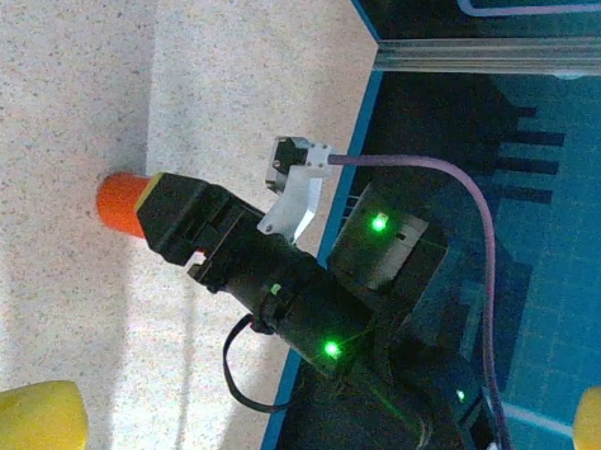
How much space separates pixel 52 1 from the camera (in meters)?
0.37

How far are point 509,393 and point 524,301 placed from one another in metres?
0.12

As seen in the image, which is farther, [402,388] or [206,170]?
[206,170]

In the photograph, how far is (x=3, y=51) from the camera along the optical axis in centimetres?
34.6

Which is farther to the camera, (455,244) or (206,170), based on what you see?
(455,244)

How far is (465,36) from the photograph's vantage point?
29.46 inches

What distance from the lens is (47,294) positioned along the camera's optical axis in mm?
401

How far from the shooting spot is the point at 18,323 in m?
0.39

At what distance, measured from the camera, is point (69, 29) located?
38.1cm

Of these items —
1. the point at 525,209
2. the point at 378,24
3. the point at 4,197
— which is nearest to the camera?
the point at 4,197

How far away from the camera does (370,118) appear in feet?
2.75

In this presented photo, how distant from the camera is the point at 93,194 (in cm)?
42.1

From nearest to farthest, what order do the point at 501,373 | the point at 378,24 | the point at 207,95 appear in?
the point at 207,95
the point at 501,373
the point at 378,24

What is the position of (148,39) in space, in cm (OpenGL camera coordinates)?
(-13.4, 16.4, -44.1)

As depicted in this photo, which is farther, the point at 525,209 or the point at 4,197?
the point at 525,209

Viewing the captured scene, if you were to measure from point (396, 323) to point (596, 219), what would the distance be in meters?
0.48

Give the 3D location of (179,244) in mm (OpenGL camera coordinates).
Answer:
(-83, -13, -342)

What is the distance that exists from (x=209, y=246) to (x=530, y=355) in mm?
489

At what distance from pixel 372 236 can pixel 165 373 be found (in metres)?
0.33

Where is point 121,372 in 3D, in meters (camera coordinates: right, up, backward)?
(-0.171, -0.140, -0.474)

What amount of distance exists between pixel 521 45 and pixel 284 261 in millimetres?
585

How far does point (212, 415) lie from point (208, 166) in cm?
30.2

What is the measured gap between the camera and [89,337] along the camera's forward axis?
1.445 feet
